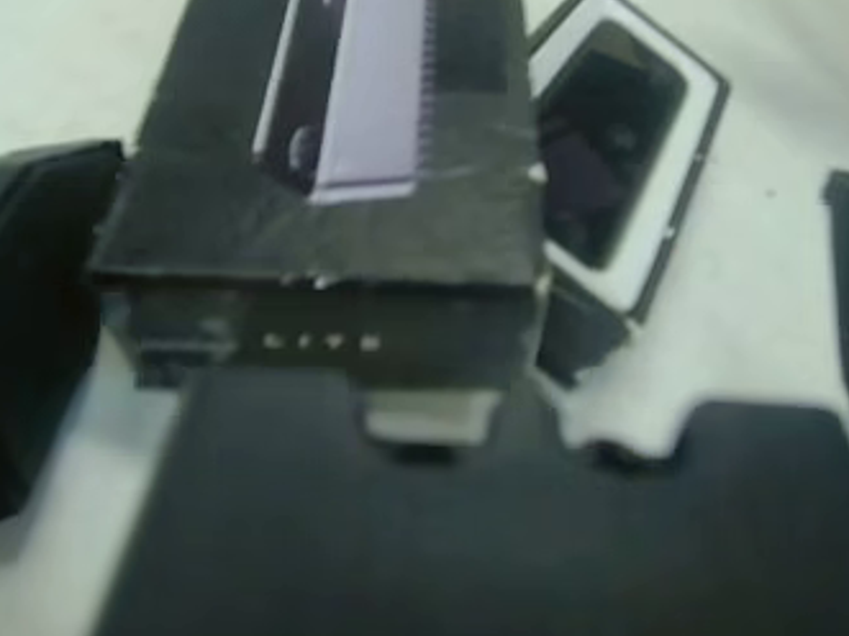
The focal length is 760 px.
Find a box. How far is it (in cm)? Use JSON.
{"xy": [324, 206], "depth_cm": 9.5}
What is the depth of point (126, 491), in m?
0.099
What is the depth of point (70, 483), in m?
0.096
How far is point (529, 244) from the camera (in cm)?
9.4
